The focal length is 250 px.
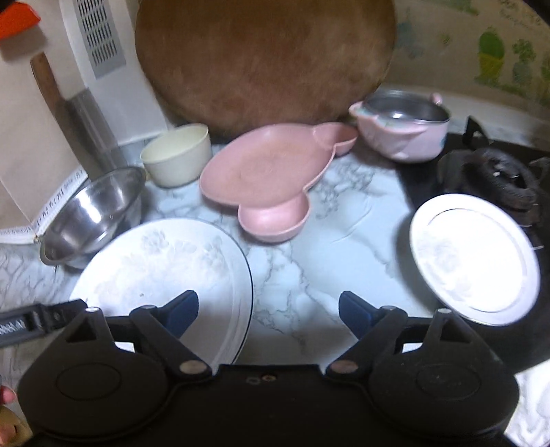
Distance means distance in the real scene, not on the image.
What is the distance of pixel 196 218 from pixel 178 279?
0.098 m

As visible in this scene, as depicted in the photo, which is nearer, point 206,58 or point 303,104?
point 206,58

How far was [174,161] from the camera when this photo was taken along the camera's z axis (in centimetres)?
33.0

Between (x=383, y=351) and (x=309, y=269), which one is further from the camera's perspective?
(x=309, y=269)

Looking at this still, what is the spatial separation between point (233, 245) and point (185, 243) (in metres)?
0.067

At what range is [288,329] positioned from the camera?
201mm

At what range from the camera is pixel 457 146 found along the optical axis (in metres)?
0.332

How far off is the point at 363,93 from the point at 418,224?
0.244m

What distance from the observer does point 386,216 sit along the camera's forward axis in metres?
0.268

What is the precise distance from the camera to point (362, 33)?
0.264m

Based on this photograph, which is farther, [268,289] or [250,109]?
[250,109]

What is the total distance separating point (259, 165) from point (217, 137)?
120 mm

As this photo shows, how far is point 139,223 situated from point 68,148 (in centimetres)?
23.1

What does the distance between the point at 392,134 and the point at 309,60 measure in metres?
0.166

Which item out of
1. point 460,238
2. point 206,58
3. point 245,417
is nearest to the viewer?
point 245,417

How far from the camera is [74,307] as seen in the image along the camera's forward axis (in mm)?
155

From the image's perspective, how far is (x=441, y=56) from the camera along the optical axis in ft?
1.106

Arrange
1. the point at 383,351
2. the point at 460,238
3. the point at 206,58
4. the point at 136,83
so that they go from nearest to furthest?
the point at 383,351, the point at 460,238, the point at 206,58, the point at 136,83

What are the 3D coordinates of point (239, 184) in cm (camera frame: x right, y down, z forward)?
(-4.2, -6.6, 34.2)

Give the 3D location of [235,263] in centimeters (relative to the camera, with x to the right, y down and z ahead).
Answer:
(-2.9, 2.6, 21.7)

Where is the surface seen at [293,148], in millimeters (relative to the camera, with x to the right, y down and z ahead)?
(37, -131, 376)

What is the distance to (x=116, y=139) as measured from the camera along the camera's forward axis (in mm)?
419

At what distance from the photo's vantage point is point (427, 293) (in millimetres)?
196
